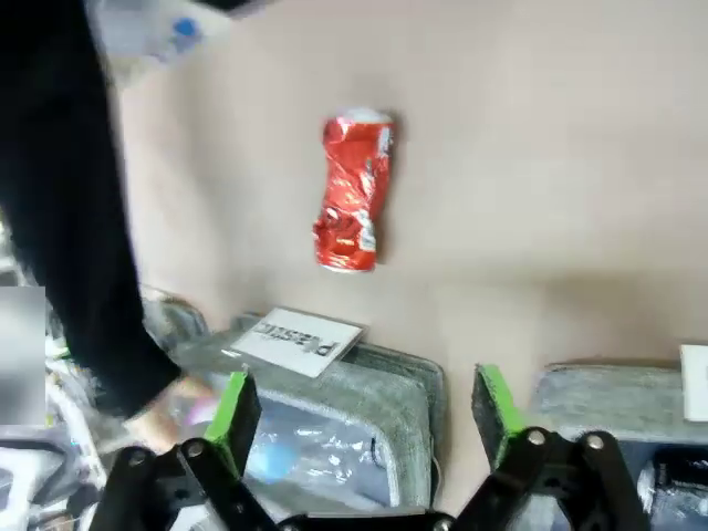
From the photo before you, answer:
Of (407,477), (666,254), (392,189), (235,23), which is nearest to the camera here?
(666,254)

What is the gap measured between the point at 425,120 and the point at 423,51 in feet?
0.189

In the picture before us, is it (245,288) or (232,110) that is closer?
(232,110)

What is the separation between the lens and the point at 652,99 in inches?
7.71

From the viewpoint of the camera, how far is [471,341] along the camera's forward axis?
316mm

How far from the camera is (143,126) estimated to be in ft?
1.760

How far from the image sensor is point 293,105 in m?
0.365

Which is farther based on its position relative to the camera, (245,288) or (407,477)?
(245,288)

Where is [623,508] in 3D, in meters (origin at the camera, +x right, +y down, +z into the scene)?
(0.060, 0.052, 0.063)

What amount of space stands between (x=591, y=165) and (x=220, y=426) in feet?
0.874

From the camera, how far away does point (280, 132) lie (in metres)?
0.381

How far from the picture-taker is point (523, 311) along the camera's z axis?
0.285 meters

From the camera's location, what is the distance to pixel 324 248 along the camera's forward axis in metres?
0.324

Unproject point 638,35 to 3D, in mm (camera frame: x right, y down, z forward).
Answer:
(194, -162, 187)

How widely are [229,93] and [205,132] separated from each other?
65 mm

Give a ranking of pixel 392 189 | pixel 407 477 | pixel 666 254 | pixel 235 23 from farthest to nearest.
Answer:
pixel 235 23, pixel 392 189, pixel 407 477, pixel 666 254

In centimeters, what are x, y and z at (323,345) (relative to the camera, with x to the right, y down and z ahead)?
(-2.8, 6.6, 35.8)

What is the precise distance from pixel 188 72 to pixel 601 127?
476 millimetres

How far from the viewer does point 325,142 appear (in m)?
0.295

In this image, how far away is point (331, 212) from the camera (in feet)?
1.058

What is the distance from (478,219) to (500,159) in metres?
0.049

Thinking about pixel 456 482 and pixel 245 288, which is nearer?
pixel 456 482

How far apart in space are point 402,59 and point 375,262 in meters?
0.177
